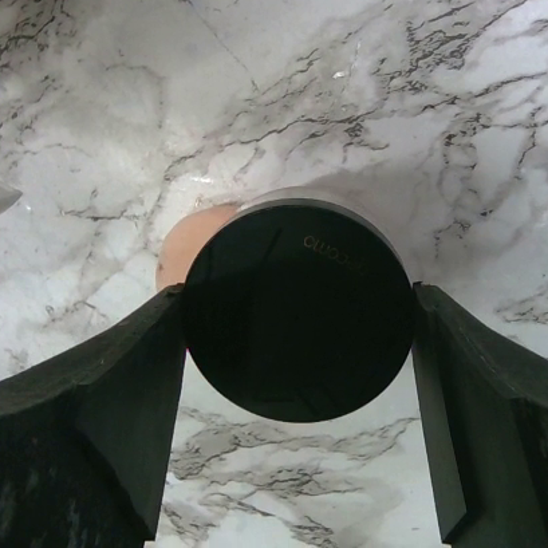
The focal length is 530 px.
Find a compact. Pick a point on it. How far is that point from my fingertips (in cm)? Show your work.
Where the fingertips would meet: at (309, 299), depth ≈ 14.9 cm
Compact: at (300, 290), depth ≈ 13.4 cm
Ahead = object depth - fingertip depth = 13.4 - 14.9 = -1.5 cm
Right of the fingertips ≈ -0.2 cm
Down from the fingertips ≈ -0.4 cm
Straight-line distance = √(ahead² + right² + down²) = √((-1.5)² + (-0.2)² + (-0.4)²) = 1.6 cm
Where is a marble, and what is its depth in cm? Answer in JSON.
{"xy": [520, 79], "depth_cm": 15.4}
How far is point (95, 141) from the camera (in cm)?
19.4
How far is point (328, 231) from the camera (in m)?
0.13
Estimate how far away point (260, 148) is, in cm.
18.0
